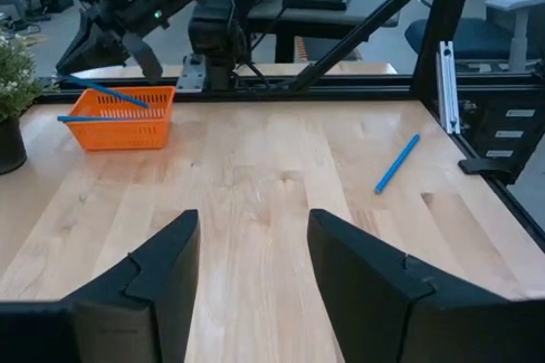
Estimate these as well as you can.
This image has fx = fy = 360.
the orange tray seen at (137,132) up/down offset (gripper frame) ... Down 8 centimetres.
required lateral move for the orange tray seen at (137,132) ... Left.
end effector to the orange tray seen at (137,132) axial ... 41 centimetres.
